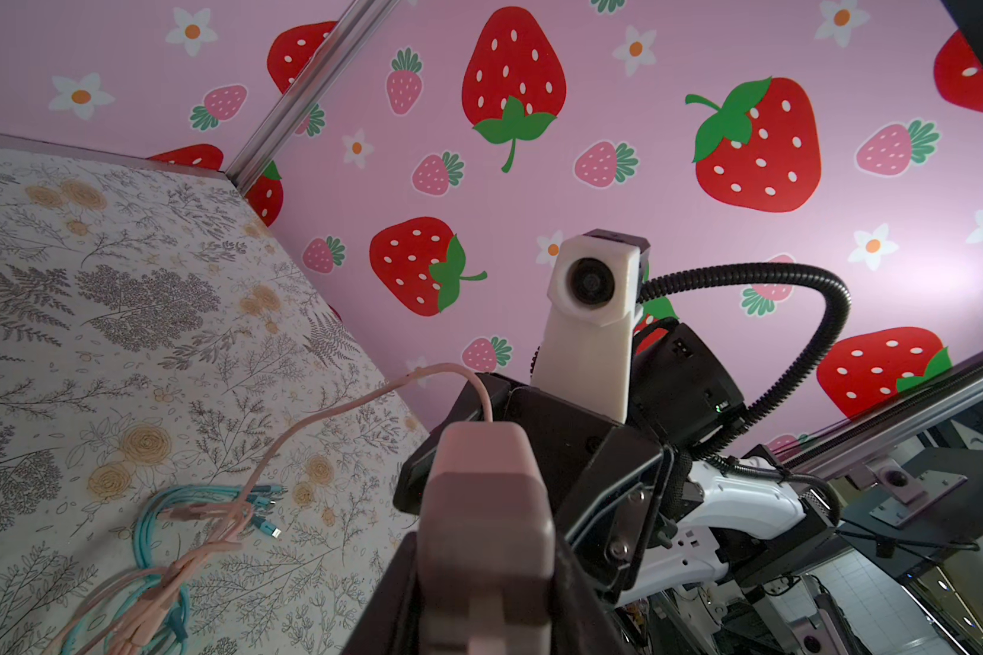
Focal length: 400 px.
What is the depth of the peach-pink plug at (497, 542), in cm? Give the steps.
Real size ≈ 2.6 cm
Edges: (417, 542), (556, 542)
Apparent size = 556 - 417 = 139 px
Depth = focal length · real size / apparent size = 400 · 2.6 / 139 = 7.5 cm
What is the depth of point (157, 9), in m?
0.440
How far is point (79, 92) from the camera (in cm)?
44.3
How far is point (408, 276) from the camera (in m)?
0.722
